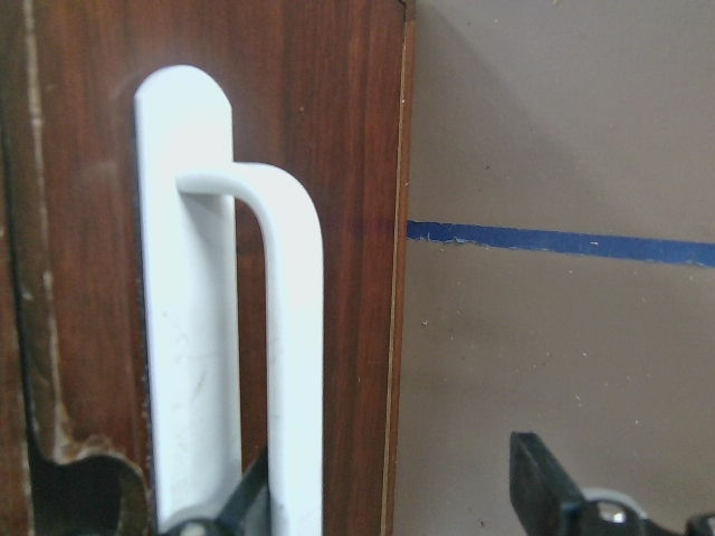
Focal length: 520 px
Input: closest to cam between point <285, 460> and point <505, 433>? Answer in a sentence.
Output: It looks like point <285, 460> is nearer.
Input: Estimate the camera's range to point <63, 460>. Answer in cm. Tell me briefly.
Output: Maybe 11.0cm.
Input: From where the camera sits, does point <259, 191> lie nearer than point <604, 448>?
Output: Yes.
